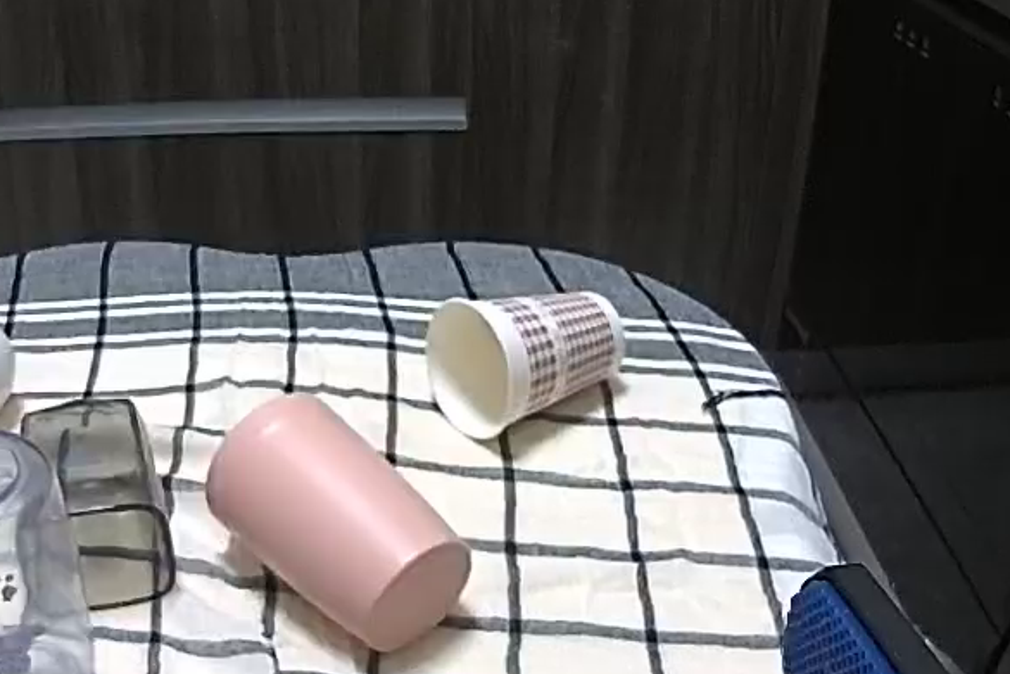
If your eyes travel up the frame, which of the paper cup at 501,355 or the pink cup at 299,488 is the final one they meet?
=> the paper cup
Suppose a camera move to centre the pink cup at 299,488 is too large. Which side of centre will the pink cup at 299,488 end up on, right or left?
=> right
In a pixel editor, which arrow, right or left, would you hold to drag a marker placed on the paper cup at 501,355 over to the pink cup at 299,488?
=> left
